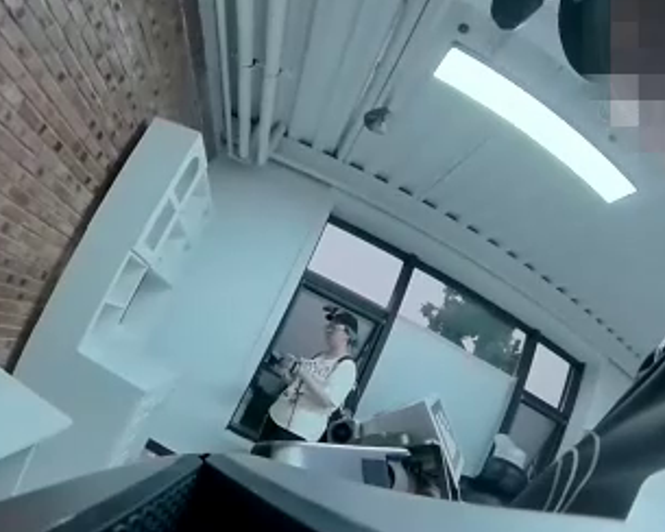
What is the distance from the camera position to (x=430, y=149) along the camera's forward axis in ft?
8.278

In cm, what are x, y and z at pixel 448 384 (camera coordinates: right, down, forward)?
(116.3, 111.5, 321.4)

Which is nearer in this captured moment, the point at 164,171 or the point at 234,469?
the point at 234,469

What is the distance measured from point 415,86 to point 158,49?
4.925 feet

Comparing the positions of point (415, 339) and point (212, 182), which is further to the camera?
point (415, 339)

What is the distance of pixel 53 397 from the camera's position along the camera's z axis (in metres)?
0.950

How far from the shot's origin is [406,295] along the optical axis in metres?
3.282

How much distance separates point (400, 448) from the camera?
0.205 m

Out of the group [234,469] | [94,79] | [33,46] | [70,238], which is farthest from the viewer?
[70,238]

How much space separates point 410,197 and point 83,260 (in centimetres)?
272.5

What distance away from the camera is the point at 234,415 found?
2.261m

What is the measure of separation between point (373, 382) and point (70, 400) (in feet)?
8.188

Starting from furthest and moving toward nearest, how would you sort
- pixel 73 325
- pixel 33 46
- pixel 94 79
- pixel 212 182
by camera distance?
pixel 212 182 > pixel 73 325 > pixel 94 79 > pixel 33 46

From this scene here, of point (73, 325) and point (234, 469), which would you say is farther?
point (73, 325)

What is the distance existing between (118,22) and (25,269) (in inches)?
41.43

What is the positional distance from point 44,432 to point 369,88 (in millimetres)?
2474

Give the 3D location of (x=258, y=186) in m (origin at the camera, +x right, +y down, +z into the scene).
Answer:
(-0.610, -0.697, 2.774)

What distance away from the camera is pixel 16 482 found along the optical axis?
1.313 ft

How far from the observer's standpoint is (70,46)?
0.735 metres

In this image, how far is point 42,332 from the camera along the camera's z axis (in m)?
0.992

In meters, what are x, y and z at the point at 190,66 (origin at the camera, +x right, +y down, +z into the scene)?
(-0.732, -1.187, 1.636)

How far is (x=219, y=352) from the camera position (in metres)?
2.303

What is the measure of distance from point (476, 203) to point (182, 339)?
263.7cm
